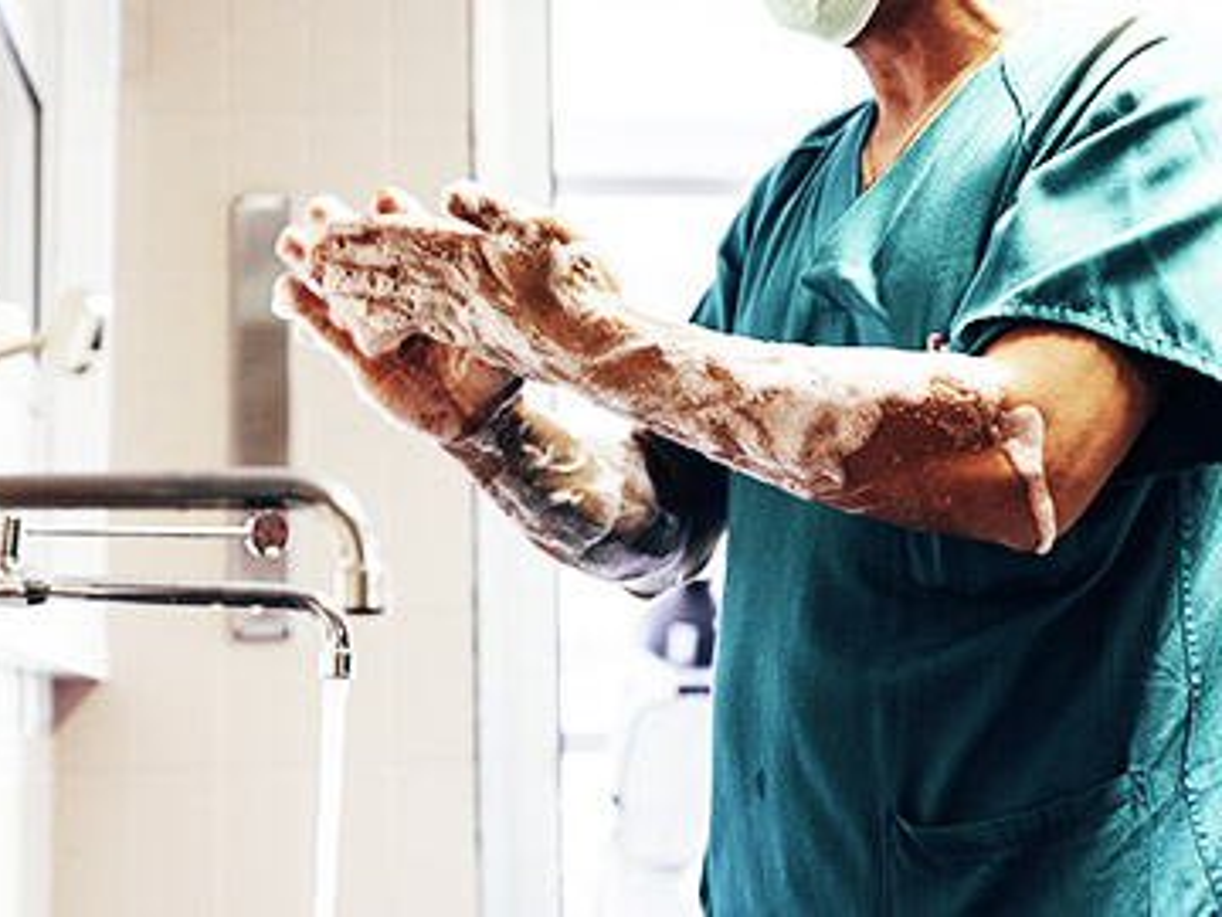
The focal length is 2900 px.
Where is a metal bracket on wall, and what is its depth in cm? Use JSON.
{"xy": [256, 378], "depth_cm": 302.3}
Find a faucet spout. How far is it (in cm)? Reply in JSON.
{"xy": [178, 497], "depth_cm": 151.0}
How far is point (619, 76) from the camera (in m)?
3.271
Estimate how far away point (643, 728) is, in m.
3.139
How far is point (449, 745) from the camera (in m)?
2.986
